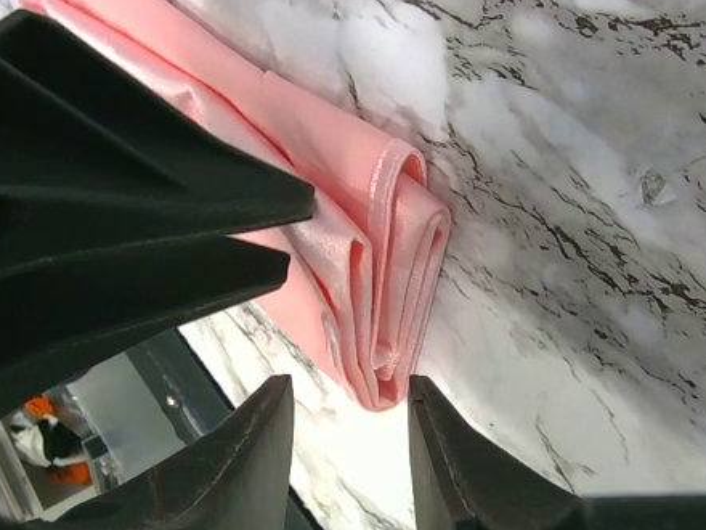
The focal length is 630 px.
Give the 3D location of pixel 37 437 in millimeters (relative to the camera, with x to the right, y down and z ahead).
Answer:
(-1042, 571, 2073)

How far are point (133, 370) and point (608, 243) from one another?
0.493 metres

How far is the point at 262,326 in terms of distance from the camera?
29.9 cm

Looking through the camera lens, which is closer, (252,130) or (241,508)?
(241,508)

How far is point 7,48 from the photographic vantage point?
0.143 meters

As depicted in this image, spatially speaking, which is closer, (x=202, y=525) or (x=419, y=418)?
(x=202, y=525)

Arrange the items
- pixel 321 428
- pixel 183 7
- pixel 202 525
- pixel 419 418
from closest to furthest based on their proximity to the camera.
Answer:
1. pixel 202 525
2. pixel 419 418
3. pixel 183 7
4. pixel 321 428

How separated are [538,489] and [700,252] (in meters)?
0.066

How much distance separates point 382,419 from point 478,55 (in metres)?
0.144

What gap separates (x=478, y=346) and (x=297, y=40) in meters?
0.107

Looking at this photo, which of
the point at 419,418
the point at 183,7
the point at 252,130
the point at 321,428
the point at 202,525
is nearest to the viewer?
the point at 202,525

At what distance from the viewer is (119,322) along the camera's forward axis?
0.153 metres

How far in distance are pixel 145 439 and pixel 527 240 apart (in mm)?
570

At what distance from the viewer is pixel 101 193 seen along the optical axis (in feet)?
0.414

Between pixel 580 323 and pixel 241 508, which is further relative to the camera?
pixel 580 323

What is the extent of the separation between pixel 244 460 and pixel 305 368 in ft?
0.601

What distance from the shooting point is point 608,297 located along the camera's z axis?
139 millimetres

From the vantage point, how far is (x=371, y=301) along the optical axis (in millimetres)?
175

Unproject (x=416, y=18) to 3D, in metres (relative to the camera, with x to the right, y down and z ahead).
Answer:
(0.015, -0.059, 0.155)

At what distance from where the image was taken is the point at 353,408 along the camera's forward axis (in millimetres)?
256

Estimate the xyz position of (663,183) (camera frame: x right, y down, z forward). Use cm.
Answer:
(6.0, -1.6, 12.0)

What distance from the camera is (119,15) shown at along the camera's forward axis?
0.258 m

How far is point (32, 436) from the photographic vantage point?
6.802 ft
